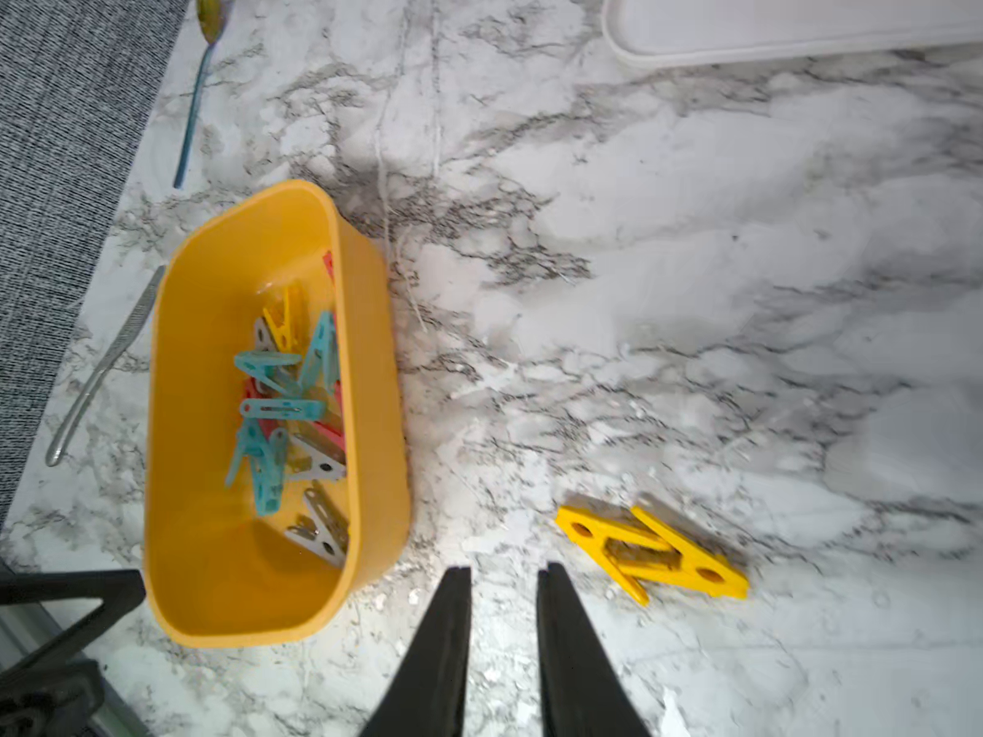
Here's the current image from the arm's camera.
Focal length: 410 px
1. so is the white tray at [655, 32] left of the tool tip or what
no
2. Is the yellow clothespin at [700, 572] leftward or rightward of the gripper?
right
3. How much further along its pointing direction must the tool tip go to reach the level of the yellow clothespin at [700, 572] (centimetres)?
6.7cm
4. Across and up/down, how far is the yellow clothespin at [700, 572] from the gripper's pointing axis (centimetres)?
9.0cm right, 7.9cm down
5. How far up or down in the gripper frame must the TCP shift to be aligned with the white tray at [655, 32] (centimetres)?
14.1cm up
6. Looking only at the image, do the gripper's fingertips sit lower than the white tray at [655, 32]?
yes
